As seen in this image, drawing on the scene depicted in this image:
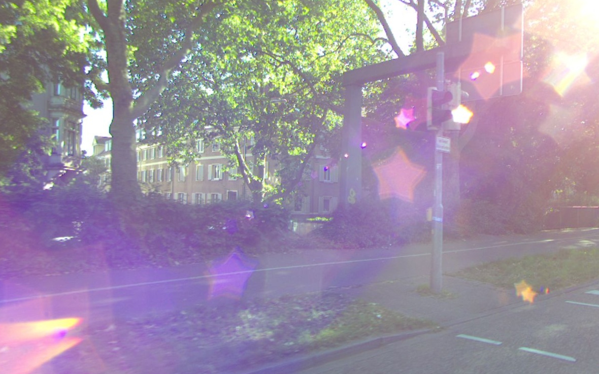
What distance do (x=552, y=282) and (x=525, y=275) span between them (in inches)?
24.4

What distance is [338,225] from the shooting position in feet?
43.7

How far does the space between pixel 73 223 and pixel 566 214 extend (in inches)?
1042

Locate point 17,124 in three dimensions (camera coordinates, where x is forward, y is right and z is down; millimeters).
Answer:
(19936, -11387, -2425)

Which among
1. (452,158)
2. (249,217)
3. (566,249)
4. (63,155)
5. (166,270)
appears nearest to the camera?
(166,270)

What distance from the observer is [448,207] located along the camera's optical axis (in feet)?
50.7

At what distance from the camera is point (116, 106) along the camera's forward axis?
30.9ft

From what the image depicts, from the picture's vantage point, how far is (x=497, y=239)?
1555cm

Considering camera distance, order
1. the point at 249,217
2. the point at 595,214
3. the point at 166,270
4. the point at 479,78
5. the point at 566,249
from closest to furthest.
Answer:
the point at 166,270 < the point at 249,217 < the point at 479,78 < the point at 566,249 < the point at 595,214

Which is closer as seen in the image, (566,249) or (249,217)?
(249,217)

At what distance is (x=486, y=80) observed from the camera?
1162cm

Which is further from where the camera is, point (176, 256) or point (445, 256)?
point (445, 256)

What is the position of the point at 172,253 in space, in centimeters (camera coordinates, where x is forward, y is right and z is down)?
(966, -246, 124)

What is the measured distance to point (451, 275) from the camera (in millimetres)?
9138

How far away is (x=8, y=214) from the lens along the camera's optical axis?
768 centimetres

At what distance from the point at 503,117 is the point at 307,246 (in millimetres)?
12580

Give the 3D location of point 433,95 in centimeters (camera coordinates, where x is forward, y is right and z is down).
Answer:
(765, 201, -133)

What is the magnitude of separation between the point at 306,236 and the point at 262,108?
17522mm

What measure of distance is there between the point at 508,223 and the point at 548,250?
227 inches

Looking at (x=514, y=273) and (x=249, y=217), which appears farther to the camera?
(x=249, y=217)

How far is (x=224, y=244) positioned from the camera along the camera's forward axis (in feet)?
34.3

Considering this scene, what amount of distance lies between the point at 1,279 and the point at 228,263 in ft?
11.8

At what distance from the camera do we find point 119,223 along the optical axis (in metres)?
8.88
